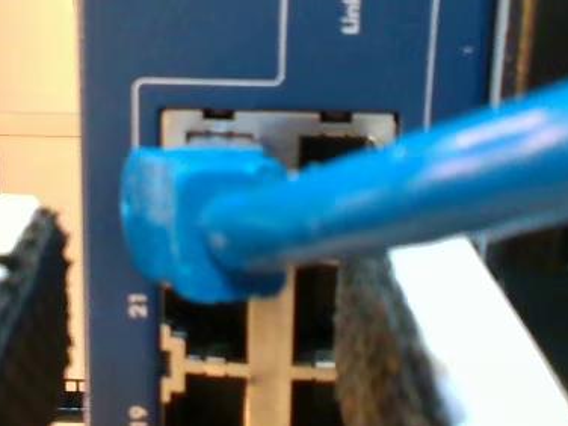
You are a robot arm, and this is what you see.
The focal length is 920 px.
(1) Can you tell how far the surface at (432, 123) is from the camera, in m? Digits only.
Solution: 0.099
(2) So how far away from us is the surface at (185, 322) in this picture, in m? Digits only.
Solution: 0.107
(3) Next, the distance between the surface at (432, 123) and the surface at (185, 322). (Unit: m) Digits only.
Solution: 0.036
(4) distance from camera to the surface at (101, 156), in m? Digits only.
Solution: 0.101
